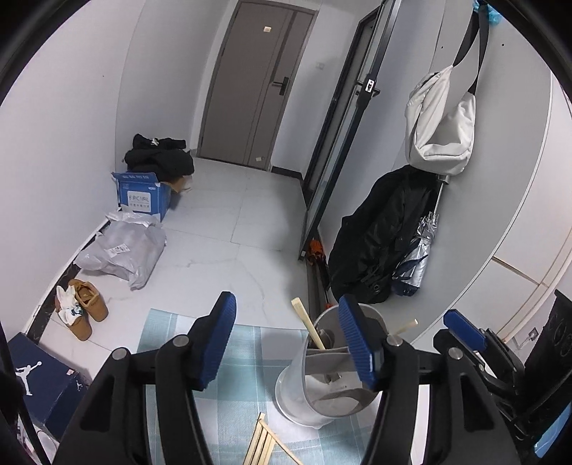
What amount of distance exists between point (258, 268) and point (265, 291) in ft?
0.52

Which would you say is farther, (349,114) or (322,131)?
(322,131)

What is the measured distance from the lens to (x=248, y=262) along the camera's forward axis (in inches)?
44.55

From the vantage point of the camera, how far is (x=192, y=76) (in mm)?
1438

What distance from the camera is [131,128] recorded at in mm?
908

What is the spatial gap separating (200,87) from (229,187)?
1.22 meters

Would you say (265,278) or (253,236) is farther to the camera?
(253,236)

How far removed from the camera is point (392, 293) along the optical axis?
2.040ft

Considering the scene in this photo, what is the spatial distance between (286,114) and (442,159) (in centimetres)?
207.7

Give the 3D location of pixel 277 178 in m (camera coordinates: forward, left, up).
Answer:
(2.295, 0.078, 0.709)

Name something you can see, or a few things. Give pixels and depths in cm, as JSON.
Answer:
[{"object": "checked cloth", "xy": [242, 365], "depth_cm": 30.2}]

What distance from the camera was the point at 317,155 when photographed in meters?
2.06

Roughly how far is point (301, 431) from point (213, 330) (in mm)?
285

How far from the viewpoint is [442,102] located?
341 millimetres

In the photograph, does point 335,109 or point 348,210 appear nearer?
point 348,210

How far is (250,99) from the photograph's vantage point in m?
1.92

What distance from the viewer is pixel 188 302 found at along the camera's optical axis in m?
0.82

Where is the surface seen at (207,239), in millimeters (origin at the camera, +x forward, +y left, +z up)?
(1180, 431, 28)
